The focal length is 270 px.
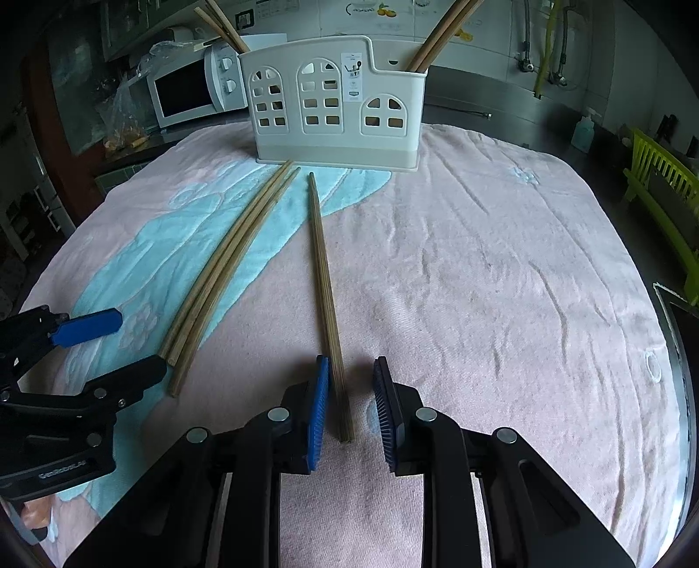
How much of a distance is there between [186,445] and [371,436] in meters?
0.078

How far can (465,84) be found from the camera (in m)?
0.637

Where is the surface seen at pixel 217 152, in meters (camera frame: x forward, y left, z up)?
(0.334, 0.202, 0.222)

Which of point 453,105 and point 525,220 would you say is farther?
point 453,105

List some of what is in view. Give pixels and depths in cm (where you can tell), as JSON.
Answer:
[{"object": "white microwave", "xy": [192, 87]}, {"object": "single chopstick", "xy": [325, 297], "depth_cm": 15.3}]

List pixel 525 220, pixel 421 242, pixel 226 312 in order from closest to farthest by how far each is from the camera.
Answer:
1. pixel 226 312
2. pixel 421 242
3. pixel 525 220

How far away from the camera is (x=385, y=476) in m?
0.096

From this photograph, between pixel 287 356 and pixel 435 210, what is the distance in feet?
0.536

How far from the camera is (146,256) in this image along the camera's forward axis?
19.2 centimetres

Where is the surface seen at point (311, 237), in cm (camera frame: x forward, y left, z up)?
(19.0, 2.7, 4.3)

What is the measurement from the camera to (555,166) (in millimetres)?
303

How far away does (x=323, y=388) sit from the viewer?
0.097m

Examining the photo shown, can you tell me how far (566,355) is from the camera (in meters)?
0.122

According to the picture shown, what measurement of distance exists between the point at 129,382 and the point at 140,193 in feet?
1.075

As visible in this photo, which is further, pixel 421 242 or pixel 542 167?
pixel 542 167

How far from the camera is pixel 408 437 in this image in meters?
0.068

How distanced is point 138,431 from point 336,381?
4.77 inches

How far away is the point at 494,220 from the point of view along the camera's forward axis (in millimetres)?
201
